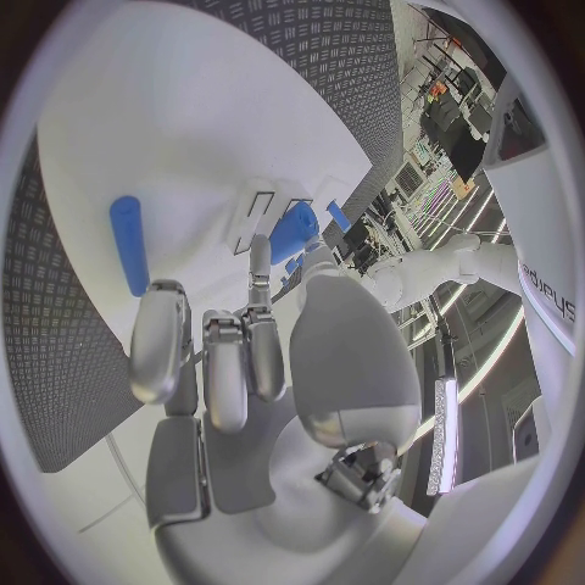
Input: Is the point at [255, 172] at less than 15 cm from the camera? Return a boolean.
Output: true
Input: Depth comparison between the point at [310, 143] and the point at [202, 161]: which is farther?
Output: the point at [310, 143]
Input: is the camera less than 5 cm away from the point at [235, 163]
Return a boolean.
Output: false
